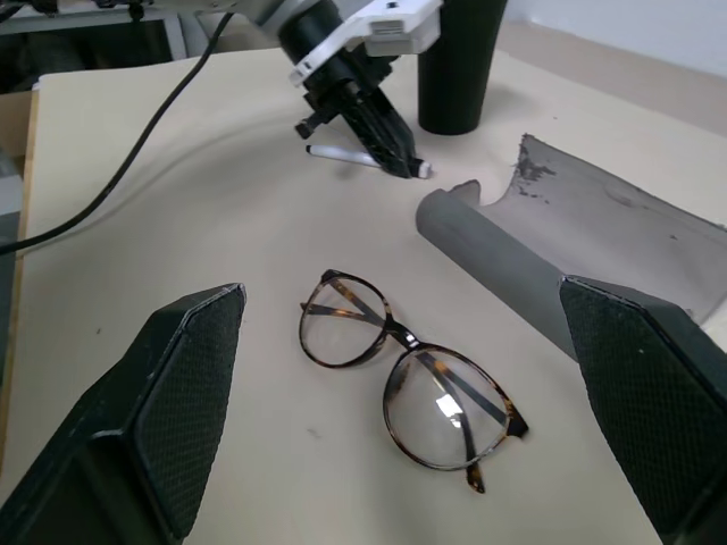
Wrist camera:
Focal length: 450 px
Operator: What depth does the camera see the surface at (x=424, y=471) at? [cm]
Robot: That's 17.8 centimetres.
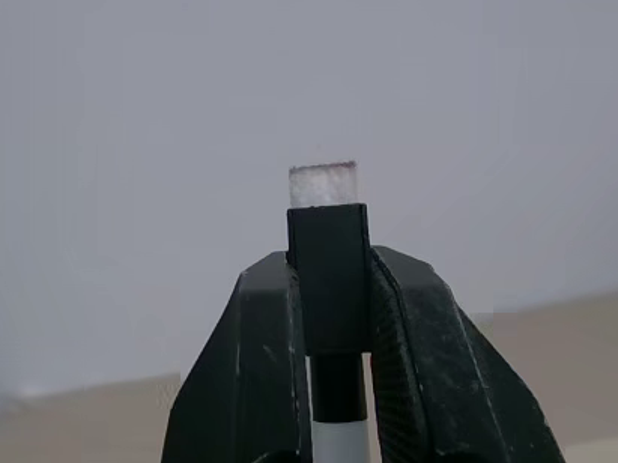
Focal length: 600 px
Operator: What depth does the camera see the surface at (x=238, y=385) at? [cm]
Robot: That's 6.5 centimetres.
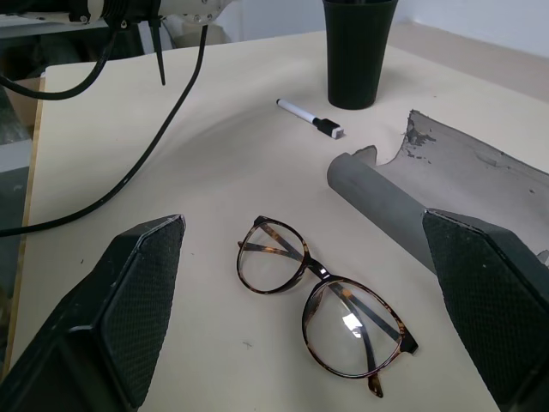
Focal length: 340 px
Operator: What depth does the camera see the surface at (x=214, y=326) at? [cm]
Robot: That's 19.5 centimetres.
